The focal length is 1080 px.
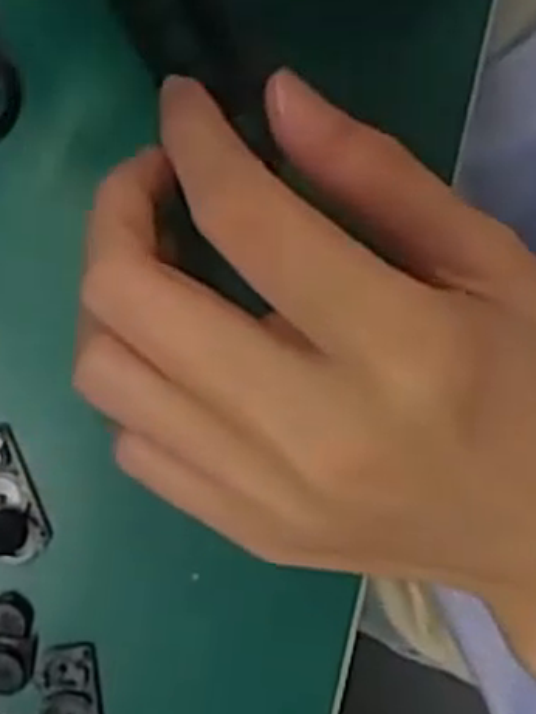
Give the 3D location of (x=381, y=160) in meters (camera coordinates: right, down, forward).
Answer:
(0.020, -0.035, 0.192)

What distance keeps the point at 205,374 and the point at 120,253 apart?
2.6 cm

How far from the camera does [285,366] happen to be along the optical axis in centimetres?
17.7

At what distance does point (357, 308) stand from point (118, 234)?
4.4 centimetres

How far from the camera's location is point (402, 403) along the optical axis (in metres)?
0.171

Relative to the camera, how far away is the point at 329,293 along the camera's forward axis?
0.566 feet

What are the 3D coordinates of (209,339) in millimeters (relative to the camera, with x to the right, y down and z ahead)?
(-10, -3, 179)

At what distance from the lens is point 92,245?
18.5 centimetres

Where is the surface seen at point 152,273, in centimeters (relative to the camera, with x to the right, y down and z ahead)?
(-2.0, -1.4, 18.2)

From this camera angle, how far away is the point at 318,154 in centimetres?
18.9

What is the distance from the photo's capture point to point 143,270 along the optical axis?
182 millimetres

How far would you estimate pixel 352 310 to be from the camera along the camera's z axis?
172 mm

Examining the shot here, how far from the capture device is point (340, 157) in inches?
7.48

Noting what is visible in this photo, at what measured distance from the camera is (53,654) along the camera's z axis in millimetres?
229
